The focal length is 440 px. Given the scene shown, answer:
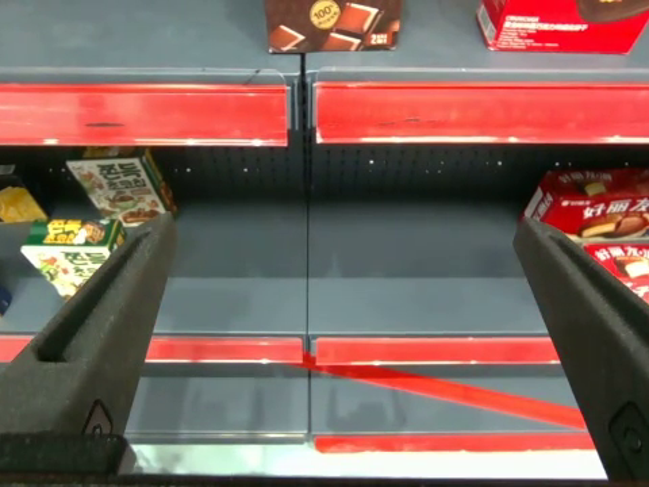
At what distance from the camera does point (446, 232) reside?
0.760 m

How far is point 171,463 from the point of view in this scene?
0.969 metres

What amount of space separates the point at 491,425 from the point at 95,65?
949mm

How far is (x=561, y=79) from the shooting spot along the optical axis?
1.044 feet

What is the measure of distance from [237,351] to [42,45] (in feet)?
1.511

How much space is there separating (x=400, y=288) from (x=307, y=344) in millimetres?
165

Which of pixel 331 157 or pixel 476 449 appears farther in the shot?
pixel 476 449

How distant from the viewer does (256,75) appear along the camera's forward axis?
0.301 meters

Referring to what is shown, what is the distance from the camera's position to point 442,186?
0.804 metres

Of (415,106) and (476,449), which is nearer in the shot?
(415,106)

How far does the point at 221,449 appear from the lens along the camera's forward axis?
0.994 m

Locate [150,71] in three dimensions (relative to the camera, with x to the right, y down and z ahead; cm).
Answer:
(-11.4, -11.5, 30.0)

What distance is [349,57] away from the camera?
31.2 centimetres

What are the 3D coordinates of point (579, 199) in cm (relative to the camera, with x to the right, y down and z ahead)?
(37.5, -6.5, 66.9)

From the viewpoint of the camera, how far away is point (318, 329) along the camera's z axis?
656 millimetres

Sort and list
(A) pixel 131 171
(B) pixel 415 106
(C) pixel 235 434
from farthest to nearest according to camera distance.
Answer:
(C) pixel 235 434 → (A) pixel 131 171 → (B) pixel 415 106

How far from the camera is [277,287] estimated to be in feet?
2.273

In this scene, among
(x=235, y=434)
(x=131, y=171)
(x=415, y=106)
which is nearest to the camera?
(x=415, y=106)

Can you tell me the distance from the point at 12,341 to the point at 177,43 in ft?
1.804

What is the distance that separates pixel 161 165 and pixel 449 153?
18.72 inches

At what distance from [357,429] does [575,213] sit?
583 millimetres

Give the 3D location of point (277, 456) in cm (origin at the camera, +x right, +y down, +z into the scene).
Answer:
(-9.8, 46.1, 98.7)

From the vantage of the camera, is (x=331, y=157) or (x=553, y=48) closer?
(x=553, y=48)
